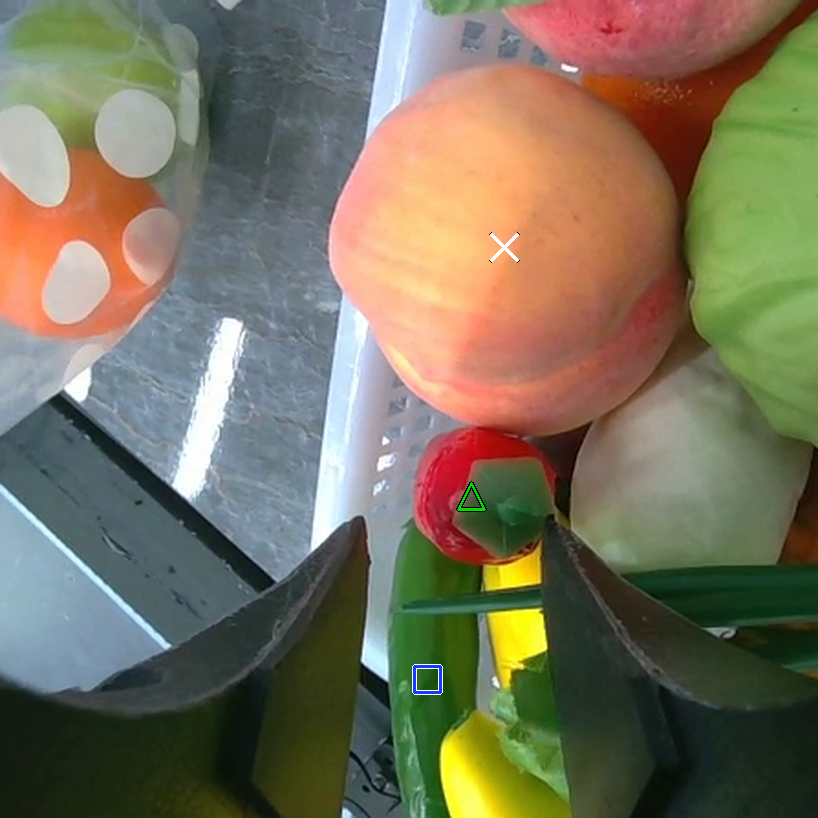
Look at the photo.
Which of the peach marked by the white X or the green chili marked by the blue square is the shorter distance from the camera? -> Comparing the peach marked by the white X and the green chili marked by the blue square, the smaller distance from the camera belongs to the peach.
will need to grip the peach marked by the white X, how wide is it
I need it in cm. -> The peach marked by the white X measures 6.8 cm across.
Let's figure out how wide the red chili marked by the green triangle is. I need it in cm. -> A gripper closing on the red chili marked by the green triangle needs an opening of about 3.0 cm.
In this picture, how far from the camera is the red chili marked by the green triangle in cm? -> In this image, the depth of the red chili marked by the green triangle is roughly 14.6 cm.
